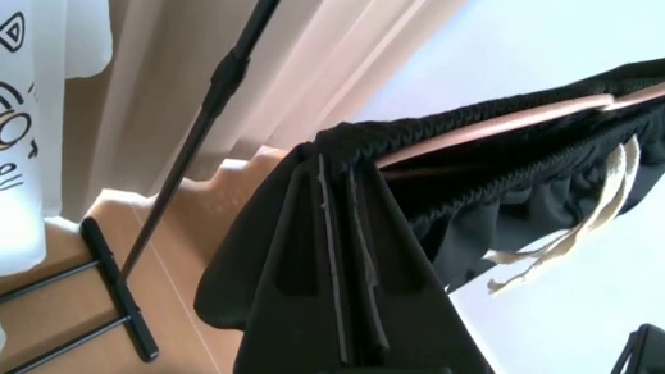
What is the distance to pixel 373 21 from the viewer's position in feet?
3.52

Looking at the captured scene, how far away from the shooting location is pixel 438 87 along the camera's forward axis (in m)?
1.42

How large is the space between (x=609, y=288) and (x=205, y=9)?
123.7 centimetres

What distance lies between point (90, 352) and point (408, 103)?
3.989 ft

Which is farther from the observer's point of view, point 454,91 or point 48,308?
point 454,91

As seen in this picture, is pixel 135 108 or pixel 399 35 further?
pixel 399 35

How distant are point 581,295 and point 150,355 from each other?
1.19m

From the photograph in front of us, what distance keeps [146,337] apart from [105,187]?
1.260 feet

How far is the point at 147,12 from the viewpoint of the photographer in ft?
1.91

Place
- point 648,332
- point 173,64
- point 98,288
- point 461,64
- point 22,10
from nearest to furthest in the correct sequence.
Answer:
point 22,10
point 648,332
point 173,64
point 98,288
point 461,64

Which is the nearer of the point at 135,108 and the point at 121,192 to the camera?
the point at 135,108

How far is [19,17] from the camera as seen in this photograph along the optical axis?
1.062ft

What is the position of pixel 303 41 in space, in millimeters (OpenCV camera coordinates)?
(-68, -332, 953)

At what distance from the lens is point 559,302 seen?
1290mm

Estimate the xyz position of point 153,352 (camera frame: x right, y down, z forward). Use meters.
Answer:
(-0.439, 0.406, 0.993)

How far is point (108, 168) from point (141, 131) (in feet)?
0.43

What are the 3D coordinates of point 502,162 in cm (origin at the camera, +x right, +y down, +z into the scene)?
(7.3, -1.1, 18.7)

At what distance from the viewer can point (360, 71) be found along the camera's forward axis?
4.377ft

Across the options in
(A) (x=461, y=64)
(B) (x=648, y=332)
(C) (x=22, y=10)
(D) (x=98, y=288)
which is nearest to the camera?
(C) (x=22, y=10)

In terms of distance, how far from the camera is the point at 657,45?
1052mm

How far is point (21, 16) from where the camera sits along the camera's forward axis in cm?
32.3

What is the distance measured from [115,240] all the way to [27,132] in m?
0.75

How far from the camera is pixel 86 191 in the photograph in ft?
3.05
